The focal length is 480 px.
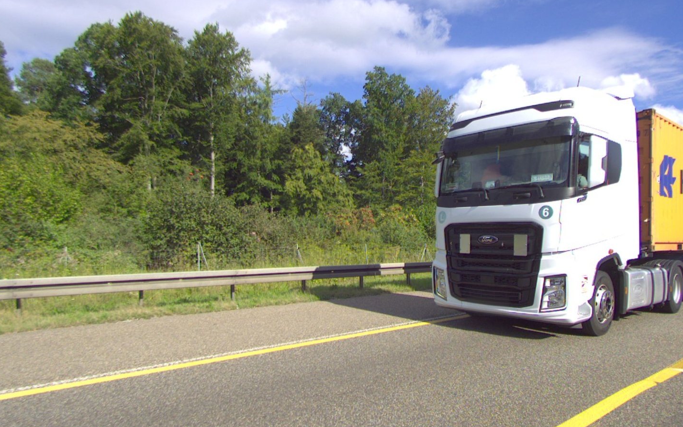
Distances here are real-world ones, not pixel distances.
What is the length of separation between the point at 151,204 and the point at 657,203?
676 inches

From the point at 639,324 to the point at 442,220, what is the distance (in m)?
3.76

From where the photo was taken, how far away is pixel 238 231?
18266 mm

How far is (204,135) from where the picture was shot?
218ft

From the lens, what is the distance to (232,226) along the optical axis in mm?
17801

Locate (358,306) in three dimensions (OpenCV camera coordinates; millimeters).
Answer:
(356, 1865, 9864)

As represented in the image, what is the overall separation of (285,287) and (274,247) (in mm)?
7845

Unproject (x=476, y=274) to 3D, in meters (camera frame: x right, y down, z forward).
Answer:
(2.17, 0.94, 7.69)

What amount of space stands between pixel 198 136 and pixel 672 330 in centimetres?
6324

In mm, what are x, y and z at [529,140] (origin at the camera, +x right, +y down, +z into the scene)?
(2982, -1102, 7698)

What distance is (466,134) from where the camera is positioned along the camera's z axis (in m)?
8.24

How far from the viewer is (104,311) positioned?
8.14 meters

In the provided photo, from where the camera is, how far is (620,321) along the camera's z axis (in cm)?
847

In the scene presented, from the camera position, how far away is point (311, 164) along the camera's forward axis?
1709 inches

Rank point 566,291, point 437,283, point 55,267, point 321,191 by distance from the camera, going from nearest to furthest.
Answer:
point 566,291 < point 437,283 < point 55,267 < point 321,191

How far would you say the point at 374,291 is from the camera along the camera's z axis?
1249 cm

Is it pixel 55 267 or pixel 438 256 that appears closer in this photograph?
pixel 438 256

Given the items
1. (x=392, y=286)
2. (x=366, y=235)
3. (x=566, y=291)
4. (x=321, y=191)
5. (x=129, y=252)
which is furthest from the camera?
(x=321, y=191)

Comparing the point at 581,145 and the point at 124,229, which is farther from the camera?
the point at 124,229

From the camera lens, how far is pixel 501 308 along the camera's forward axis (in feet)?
24.0

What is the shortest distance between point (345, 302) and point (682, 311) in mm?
6916

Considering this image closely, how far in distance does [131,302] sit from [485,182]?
24.9 feet

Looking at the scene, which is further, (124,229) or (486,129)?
(124,229)
